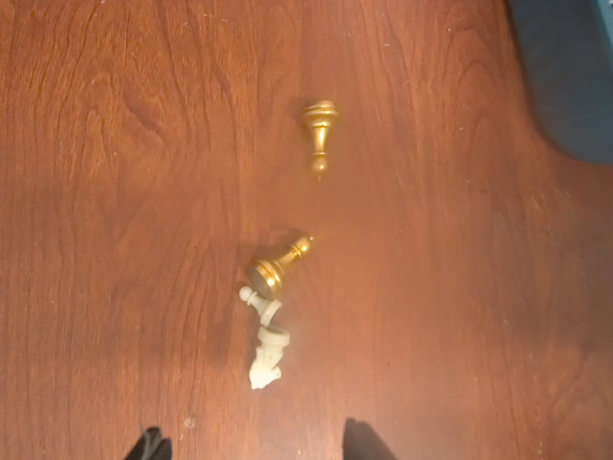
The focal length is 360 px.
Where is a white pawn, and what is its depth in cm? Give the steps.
Location: (266, 307)
Endpoints: (239, 292), (273, 315)
Apparent size = √((273 - 239)² + (315 - 292)²) = 41 px
Physical size ≈ 2.5 cm
Depth = focal length × physical size / apparent size = 360 × 2.5 / 41 = 22.0 cm
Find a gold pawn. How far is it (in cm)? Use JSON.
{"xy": [266, 271], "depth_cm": 19.5}
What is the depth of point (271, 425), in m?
0.200
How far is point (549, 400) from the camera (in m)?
0.211
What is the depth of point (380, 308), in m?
0.217
